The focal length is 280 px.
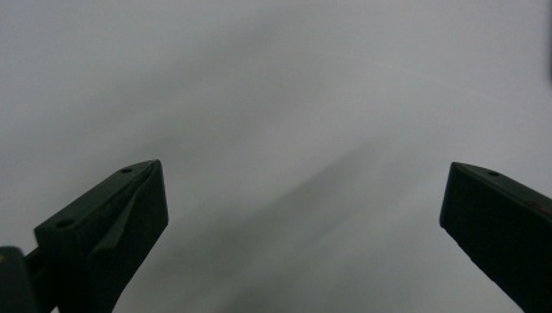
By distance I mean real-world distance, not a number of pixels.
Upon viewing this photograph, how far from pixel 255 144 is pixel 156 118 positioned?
0.045 m

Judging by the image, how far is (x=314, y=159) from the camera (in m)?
0.130

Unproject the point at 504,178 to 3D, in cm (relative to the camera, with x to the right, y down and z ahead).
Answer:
(6.4, 0.6, 7.8)

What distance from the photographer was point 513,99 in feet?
0.474

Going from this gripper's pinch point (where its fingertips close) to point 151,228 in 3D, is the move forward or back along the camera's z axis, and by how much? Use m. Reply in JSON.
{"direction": "back", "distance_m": 0.039}

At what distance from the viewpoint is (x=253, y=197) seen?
0.409 feet

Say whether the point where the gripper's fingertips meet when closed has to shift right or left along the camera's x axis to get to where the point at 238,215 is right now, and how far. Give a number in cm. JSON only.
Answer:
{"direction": "left", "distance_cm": 2.6}

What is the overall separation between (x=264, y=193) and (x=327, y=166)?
3.1 centimetres

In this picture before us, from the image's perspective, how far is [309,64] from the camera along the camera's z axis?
0.134m

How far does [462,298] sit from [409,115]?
0.090 metres

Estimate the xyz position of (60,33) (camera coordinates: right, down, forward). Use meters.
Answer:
(-0.095, -0.054, 0.123)

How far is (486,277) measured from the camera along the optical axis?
0.134m

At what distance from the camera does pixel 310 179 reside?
129 millimetres

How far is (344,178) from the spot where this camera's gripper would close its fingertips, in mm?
28

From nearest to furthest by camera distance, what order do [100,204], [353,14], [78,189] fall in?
1. [100,204]
2. [78,189]
3. [353,14]

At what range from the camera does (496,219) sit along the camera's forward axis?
0.240 feet

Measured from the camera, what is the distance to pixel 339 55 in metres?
0.137

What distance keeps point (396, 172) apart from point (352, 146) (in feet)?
0.081

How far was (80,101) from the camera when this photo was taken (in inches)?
4.76

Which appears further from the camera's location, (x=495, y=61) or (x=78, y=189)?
(x=495, y=61)

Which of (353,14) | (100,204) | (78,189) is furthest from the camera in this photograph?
(353,14)

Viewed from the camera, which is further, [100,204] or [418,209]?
[418,209]

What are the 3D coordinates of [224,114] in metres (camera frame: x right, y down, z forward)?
(-0.023, -0.019, 0.127)

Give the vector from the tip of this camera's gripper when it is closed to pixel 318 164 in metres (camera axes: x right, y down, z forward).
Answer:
(0.010, -0.004, 0.016)

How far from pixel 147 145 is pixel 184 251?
0.157 feet

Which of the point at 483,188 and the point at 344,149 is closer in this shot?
the point at 483,188

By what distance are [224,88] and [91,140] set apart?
0.061m
